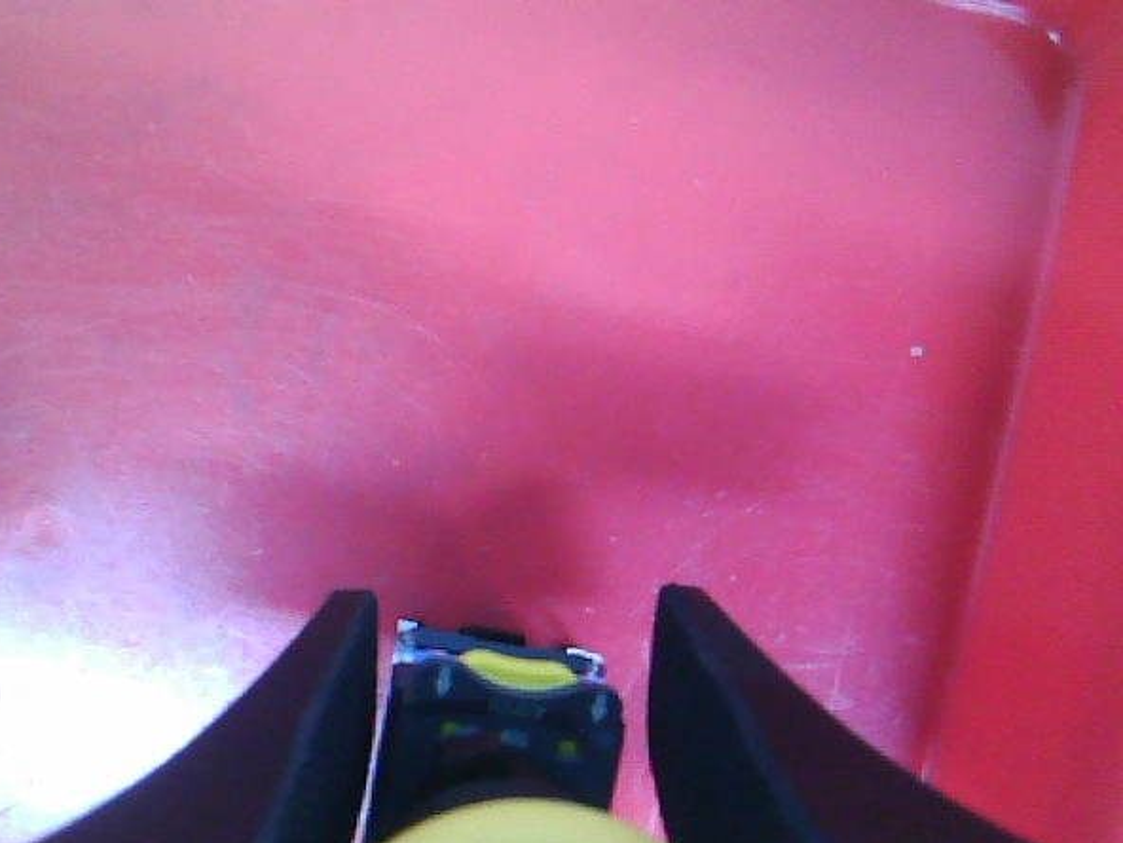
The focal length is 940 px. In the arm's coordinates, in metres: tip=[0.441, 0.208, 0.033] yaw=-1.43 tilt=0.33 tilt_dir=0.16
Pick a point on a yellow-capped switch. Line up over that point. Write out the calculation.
Yellow-capped switch: pixel (503, 758)
Going straight down, the gripper lands at: (514, 662)
Offset right in the picture ≈ -0.002 m
Offset up in the picture ≈ -0.007 m
Picture right, in the arm's axes = (cos(yaw), sin(yaw)) = (cos(-1.43), sin(-1.43)) = (0.140, -0.990)
Picture up, in the arm's axes = (-sin(yaw), cos(yaw)) = (0.990, 0.140)
Move = offset right × picture right + offset up × picture up = -0.002 × (0.140, -0.990) + (-0.007) × (0.990, 0.140) = (-0.007, 0.001) m
Target = tip + move = (0.441, 0.208) + (-0.007, 0.001) = (0.434, 0.209) m
Distance to move = √((-0.007)² + 0.001²) = 0.007 m
Lined up before the move (within 0.02 m)? 0.007 < 0.02, so yes
